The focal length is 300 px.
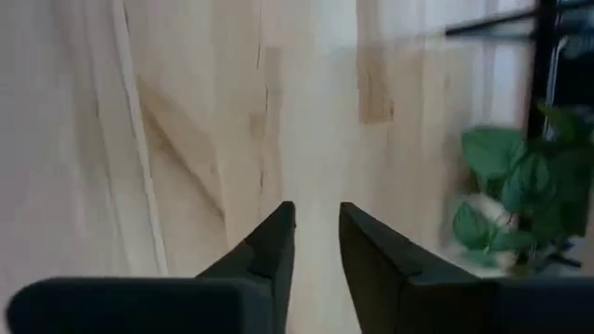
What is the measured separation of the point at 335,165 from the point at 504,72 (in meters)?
0.296

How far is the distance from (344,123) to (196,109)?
0.133 meters

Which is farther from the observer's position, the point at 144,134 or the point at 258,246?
the point at 144,134

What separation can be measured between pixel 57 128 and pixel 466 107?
40.2 centimetres

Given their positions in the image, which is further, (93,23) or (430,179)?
(430,179)

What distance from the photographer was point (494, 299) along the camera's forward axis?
0.036 meters

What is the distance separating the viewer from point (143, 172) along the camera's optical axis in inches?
7.87

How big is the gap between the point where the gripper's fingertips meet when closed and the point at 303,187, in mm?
156

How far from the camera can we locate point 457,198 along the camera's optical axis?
0.386 meters

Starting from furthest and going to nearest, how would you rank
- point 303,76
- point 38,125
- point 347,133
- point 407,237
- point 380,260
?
point 407,237 > point 347,133 > point 303,76 > point 38,125 > point 380,260

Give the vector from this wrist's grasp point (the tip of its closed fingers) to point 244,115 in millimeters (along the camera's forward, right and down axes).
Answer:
(119, -49, -57)

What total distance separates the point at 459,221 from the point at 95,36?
382 mm

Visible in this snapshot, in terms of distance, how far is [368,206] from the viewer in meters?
0.308

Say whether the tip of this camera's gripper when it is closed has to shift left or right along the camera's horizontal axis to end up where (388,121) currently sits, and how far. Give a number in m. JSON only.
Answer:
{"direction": "right", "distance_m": 0.083}

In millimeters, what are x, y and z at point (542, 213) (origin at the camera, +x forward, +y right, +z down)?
(307, 255, 49)

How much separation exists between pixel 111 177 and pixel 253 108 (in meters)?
0.108

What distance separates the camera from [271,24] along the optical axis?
0.748 feet

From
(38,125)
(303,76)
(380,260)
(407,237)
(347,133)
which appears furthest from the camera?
(407,237)

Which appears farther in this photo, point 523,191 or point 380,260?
point 523,191

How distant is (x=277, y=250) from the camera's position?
2.74 inches

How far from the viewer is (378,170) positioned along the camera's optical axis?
1.008ft

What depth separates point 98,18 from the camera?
0.574 ft

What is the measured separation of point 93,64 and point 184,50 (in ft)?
0.178

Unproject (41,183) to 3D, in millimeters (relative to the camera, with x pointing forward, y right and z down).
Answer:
(174, -148, 10)

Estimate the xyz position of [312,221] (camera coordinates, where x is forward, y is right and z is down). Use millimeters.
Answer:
(275, 15, 50)

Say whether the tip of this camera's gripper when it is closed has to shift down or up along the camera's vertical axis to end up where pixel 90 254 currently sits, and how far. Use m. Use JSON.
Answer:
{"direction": "down", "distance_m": 0.038}

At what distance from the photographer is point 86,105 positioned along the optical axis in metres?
0.179
